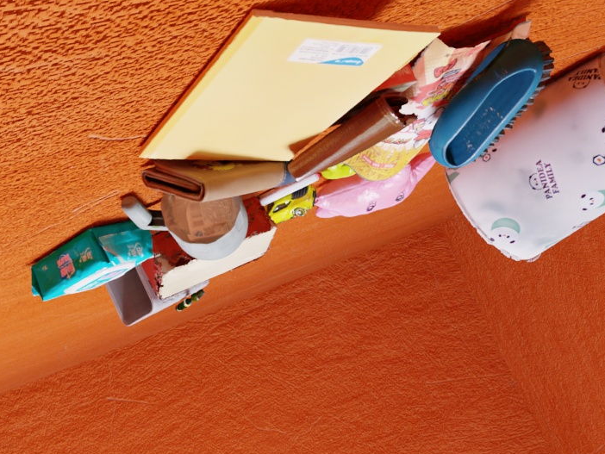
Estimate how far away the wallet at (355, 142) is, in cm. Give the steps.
Opposite edges: (287, 170), (399, 106)
Real size parallel to the image plane: about 11.5 cm
Size in the image = sqrt((399 - 287)^2 + (170 - 106)^2) = 129 px
Focal length: about 790 px
Distance = focal length * real size / size in the image = 790 * 11.5 / 129 = 70.4 cm
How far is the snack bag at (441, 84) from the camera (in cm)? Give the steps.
Opposite edges: (526, 21), (377, 180)
Real size parallel to the image plane: about 21.9 cm
Size in the image = sqrt((526 - 377)^2 + (180 - 21)^2) = 218 px
Distance = focal length * real size / size in the image = 790 * 21.9 / 218 = 79.4 cm
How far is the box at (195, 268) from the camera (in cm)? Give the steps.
Opposite edges: (145, 273), (271, 220)
Real size parallel to the image plane: about 17.4 cm
Size in the image = sqrt((271 - 145)^2 + (273 - 220)^2) = 137 px
Distance = focal length * real size / size in the image = 790 * 17.4 / 137 = 100.3 cm
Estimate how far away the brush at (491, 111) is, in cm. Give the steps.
Opposite edges: (540, 41), (439, 163)
Real size parallel to the image plane: about 14.4 cm
Size in the image = sqrt((540 - 439)^2 + (163 - 41)^2) = 158 px
Distance = focal length * real size / size in the image = 790 * 14.4 / 158 = 72.0 cm
